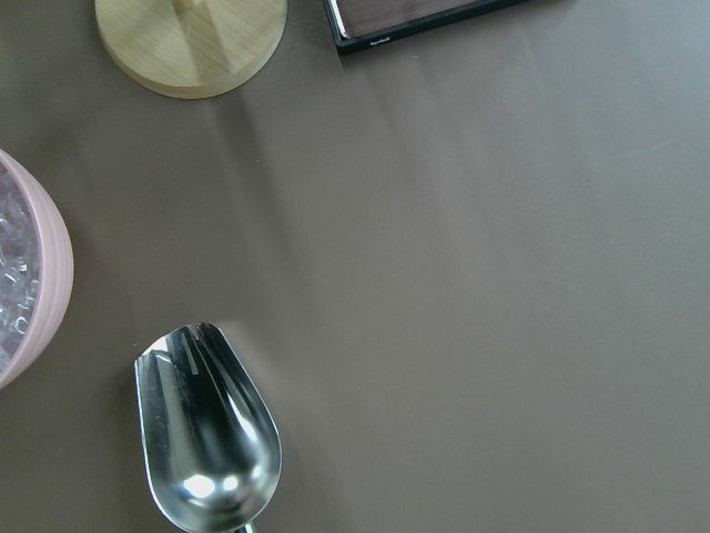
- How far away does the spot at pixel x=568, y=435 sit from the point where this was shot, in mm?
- 390 mm, roughly.
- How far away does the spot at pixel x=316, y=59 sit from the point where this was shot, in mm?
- 404 mm, roughly.
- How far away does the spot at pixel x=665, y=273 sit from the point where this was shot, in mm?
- 393 mm, roughly.
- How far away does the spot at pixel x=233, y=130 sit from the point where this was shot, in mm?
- 403 mm, roughly.
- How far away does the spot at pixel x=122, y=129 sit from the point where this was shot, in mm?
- 404 mm, roughly.
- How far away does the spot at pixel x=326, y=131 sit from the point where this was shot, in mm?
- 402 mm, roughly.
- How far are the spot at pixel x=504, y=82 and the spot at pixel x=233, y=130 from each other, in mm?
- Straight line: 215 mm.
